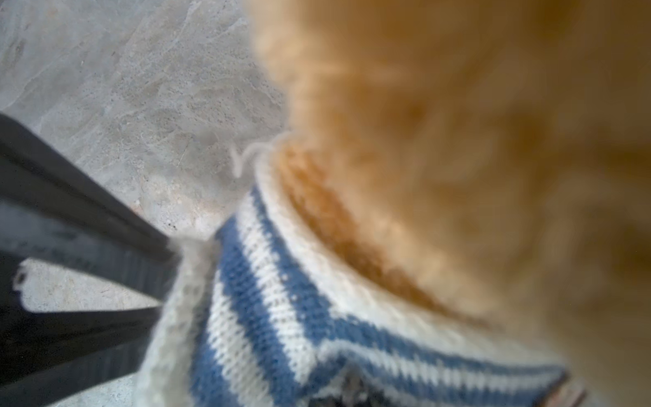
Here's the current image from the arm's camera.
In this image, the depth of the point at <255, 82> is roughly 22.0 cm.
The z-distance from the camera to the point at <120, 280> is 6.4 cm.
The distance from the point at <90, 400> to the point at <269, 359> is 21.6 cm.
